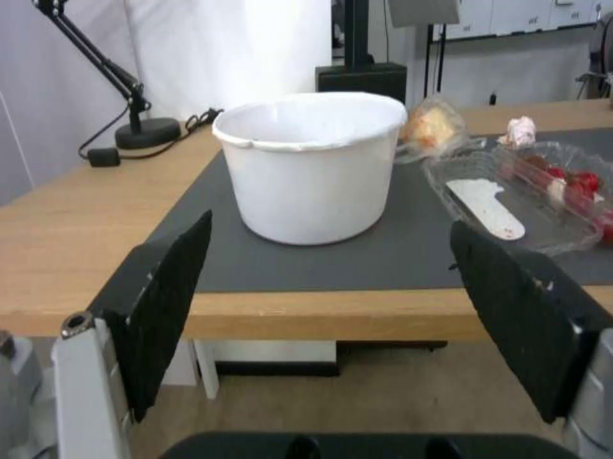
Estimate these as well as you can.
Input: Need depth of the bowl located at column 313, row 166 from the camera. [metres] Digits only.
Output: 0.303
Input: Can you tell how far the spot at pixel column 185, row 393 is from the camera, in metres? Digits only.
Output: 1.172
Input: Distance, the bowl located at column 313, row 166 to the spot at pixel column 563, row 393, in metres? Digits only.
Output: 0.247
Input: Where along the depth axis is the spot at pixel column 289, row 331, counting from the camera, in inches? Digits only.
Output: 10.9
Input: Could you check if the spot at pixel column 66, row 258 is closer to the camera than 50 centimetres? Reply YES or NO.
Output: YES
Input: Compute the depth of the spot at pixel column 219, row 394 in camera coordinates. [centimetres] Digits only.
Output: 116.2
